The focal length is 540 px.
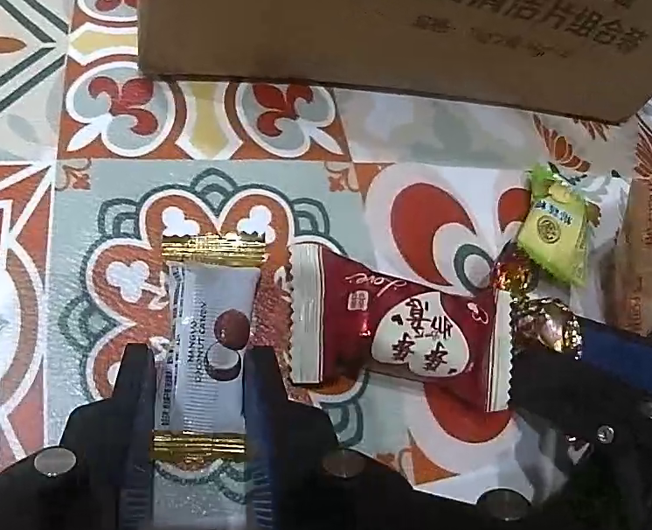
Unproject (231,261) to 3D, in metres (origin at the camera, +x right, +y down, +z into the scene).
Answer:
(-0.023, -0.001, 0.130)

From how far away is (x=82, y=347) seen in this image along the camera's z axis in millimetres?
120

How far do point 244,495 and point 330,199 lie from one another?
0.09 meters

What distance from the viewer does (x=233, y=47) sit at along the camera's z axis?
6.01 inches

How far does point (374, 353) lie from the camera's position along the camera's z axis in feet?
0.42

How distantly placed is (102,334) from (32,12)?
0.12m

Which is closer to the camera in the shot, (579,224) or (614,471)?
(614,471)

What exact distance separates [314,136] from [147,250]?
0.07 meters

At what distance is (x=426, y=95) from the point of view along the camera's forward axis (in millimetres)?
196

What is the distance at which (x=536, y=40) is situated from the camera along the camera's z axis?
0.17 meters

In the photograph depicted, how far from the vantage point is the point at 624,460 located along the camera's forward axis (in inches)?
3.82

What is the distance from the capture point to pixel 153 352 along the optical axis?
0.13 metres

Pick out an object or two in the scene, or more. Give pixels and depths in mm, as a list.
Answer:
- white candy (210, 342): 122 mm

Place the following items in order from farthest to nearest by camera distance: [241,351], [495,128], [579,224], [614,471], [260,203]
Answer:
[495,128] > [579,224] > [260,203] > [241,351] > [614,471]

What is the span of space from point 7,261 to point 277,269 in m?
0.07

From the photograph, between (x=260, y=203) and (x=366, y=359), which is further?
(x=260, y=203)

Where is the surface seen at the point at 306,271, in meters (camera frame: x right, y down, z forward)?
(-0.005, 0.002, 0.138)

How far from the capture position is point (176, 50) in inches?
5.82
